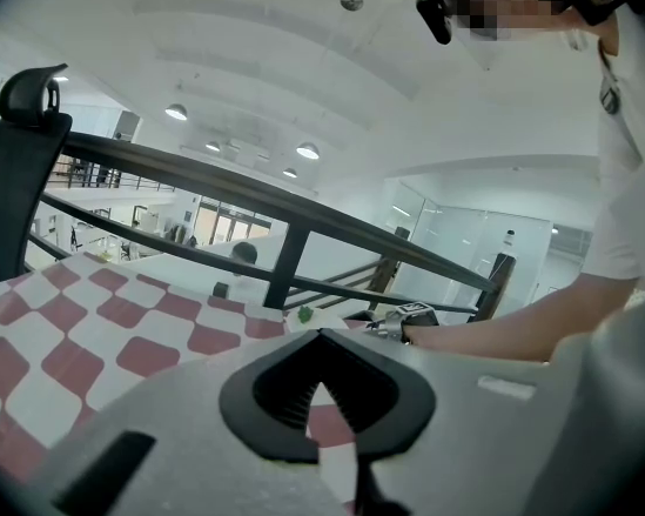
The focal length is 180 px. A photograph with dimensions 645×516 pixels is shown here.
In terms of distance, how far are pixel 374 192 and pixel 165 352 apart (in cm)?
400.0

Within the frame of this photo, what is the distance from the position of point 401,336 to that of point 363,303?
8.020 feet

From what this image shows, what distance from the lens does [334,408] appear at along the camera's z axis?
234 mm

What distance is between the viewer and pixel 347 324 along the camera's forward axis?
19.61 inches

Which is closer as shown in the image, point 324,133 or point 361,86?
point 361,86

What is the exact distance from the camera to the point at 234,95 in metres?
3.314

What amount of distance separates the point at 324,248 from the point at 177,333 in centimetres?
206.0

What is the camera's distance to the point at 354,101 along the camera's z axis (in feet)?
9.862

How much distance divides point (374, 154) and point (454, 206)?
2250 millimetres

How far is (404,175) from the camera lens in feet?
8.944

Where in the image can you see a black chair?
[14,171]

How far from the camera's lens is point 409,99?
243.4cm

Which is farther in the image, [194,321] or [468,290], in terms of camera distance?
[468,290]

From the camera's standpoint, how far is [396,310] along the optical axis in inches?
14.06

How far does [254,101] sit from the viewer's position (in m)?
3.514

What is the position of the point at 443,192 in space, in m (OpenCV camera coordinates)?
(2.931, -1.539, 3.669)

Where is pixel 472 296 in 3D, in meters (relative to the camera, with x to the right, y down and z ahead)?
(2.949, 0.797, 2.905)

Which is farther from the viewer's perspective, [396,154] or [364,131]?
[364,131]
